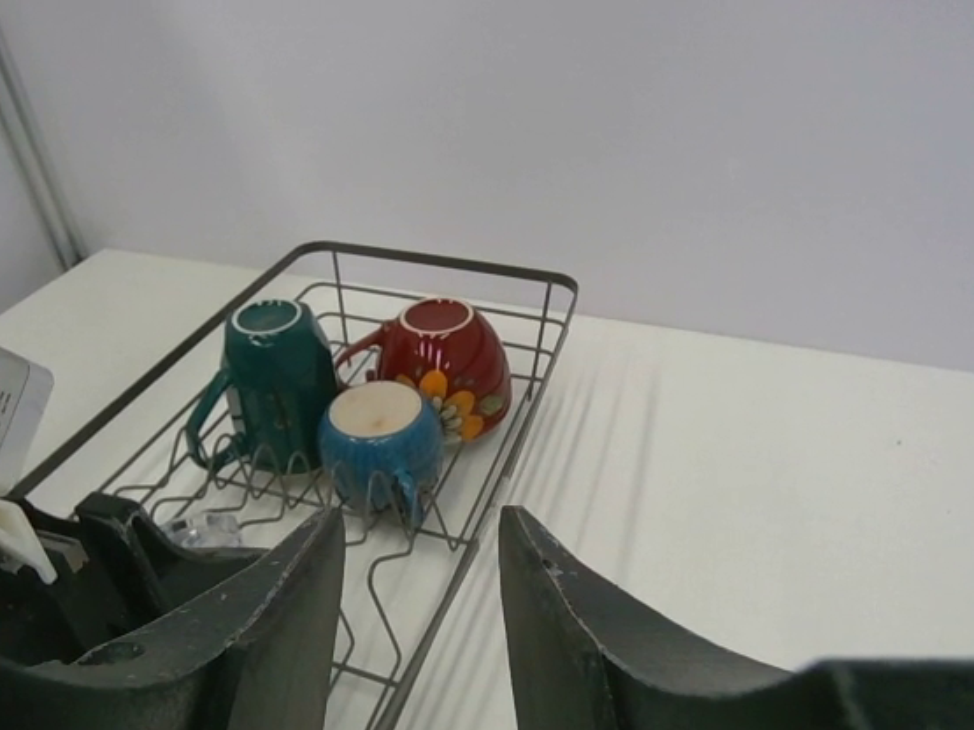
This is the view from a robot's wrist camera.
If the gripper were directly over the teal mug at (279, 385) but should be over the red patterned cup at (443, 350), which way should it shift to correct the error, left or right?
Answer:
right
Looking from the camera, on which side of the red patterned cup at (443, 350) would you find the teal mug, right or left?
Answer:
left
